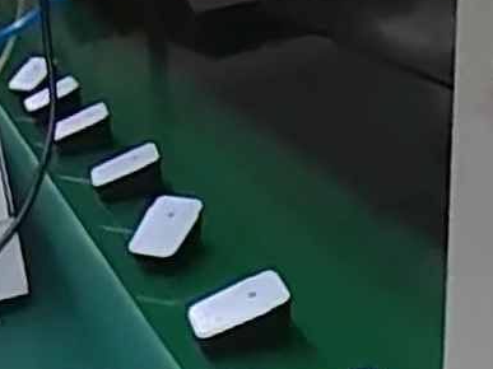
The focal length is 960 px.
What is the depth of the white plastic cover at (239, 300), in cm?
66.5
